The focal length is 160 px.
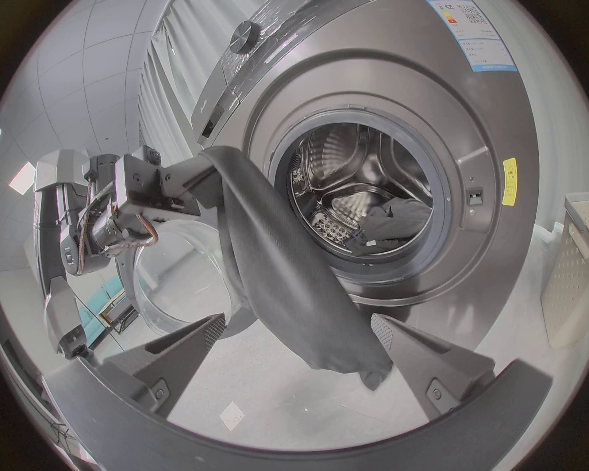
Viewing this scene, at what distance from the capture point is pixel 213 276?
1.176 ft

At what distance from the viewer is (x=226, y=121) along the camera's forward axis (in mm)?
263

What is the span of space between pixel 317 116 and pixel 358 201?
0.408 metres

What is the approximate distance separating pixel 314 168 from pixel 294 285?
522mm

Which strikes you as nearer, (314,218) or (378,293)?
(378,293)

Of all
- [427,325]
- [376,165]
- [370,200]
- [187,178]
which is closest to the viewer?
[187,178]

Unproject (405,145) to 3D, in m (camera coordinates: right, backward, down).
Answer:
(0.125, -0.143, -0.101)

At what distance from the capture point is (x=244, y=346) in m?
0.635

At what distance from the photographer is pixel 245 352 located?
600mm

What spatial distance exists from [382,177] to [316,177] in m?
0.240

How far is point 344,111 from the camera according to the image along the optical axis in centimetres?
15.9

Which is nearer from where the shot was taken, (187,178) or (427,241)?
(187,178)

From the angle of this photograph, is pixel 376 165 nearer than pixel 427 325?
No

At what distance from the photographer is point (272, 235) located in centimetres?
12.3

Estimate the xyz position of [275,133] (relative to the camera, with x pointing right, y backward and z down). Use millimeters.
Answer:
(-33, -241, -170)

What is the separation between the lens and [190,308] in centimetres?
37.1

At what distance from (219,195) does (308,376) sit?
592 millimetres

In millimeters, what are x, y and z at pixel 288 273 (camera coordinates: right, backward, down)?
(-5, -129, 32)

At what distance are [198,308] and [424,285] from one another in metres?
0.530

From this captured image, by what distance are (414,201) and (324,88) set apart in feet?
0.969

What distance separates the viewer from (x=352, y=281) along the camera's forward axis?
32.3 cm

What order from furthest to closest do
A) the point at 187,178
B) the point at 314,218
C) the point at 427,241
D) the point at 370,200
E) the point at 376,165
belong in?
the point at 314,218 > the point at 370,200 > the point at 376,165 > the point at 427,241 > the point at 187,178

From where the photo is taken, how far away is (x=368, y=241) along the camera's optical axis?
0.353m
